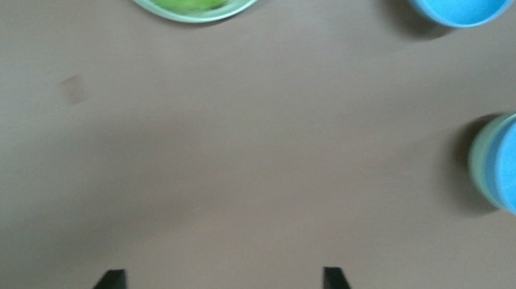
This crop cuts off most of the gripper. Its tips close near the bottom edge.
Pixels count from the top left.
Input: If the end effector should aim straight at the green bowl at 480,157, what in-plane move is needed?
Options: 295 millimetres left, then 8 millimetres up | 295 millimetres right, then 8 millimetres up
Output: 295 millimetres right, then 8 millimetres up
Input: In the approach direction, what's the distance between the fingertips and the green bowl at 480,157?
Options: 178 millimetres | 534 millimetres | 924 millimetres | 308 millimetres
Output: 308 millimetres
